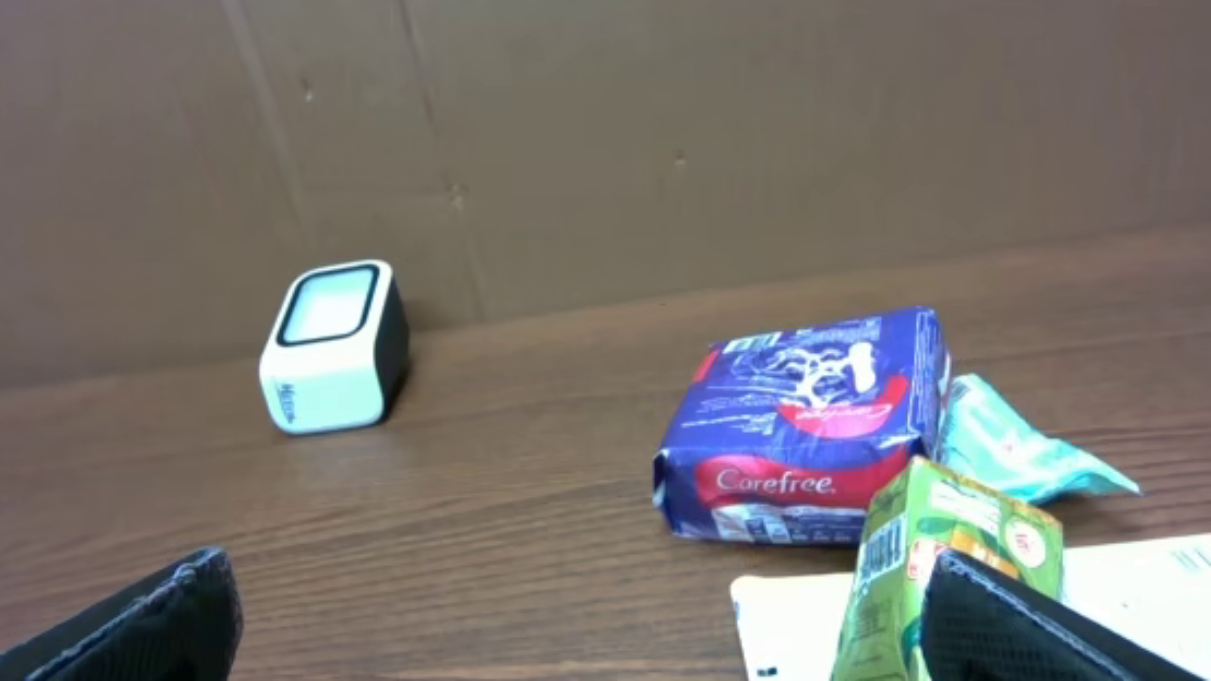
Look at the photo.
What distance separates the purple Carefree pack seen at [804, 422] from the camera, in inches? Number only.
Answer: 12.4
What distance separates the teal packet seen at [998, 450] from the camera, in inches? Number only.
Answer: 13.1
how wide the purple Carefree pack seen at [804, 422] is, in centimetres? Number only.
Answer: 12.0
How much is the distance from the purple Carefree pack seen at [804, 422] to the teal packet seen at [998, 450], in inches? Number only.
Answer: 4.0
